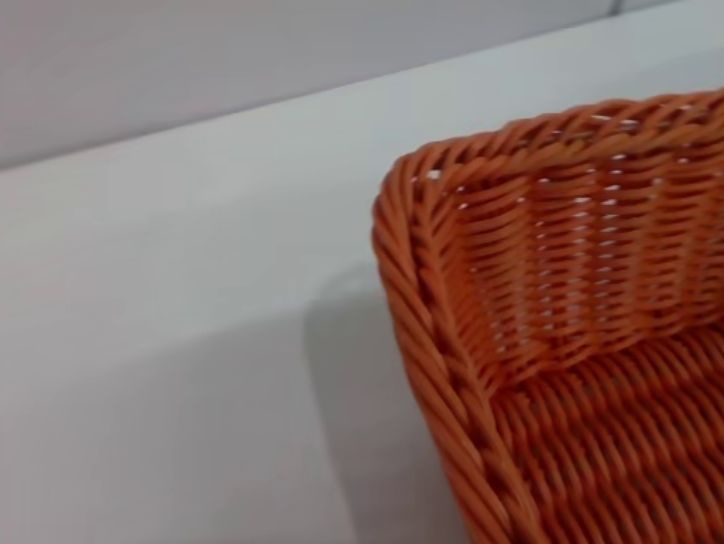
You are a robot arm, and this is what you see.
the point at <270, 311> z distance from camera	13.6 inches
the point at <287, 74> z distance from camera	16.4 inches
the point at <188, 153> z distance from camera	15.9 inches
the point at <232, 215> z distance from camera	14.9 inches
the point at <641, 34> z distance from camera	18.6 inches
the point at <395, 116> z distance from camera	16.7 inches
